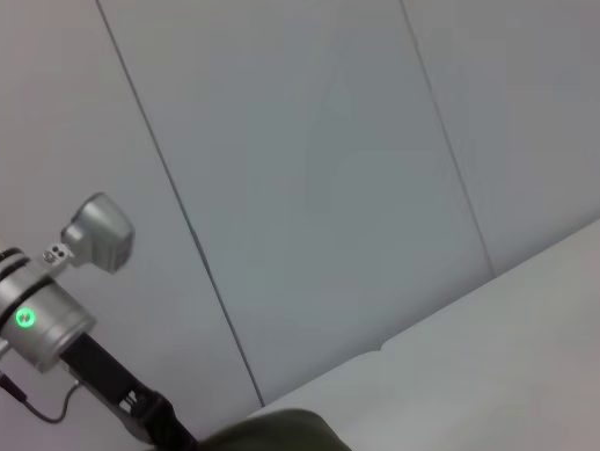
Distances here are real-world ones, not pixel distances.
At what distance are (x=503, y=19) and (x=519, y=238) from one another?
1.035ft

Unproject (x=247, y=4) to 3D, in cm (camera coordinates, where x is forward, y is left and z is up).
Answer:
(87.8, 6.5, 27.5)

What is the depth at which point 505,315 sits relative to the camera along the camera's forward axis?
0.83 meters

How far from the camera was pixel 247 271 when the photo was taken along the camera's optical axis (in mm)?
868

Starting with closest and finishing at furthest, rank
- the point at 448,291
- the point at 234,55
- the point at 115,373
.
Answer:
the point at 115,373
the point at 234,55
the point at 448,291

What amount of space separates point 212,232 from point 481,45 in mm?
474

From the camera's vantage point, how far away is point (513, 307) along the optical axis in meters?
0.85

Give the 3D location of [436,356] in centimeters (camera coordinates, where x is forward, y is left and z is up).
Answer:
(79.6, -15.4, -14.8)

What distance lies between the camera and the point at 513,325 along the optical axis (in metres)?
0.80

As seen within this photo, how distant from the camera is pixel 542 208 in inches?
41.10

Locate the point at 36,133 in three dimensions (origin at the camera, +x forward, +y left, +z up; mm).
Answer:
(782, 292, 102)

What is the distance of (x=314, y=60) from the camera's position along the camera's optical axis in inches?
35.81

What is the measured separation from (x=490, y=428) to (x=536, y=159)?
1.809ft

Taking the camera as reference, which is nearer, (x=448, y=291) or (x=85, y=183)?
(x=85, y=183)

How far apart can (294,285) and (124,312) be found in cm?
21.4

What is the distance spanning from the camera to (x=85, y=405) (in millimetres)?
796

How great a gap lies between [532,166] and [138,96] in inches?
22.58

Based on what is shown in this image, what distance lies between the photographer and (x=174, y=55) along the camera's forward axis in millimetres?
842

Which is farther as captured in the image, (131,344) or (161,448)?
(131,344)

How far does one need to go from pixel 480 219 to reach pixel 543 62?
0.26 meters

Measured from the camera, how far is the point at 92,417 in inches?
31.42

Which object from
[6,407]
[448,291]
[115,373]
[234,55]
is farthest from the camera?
[448,291]
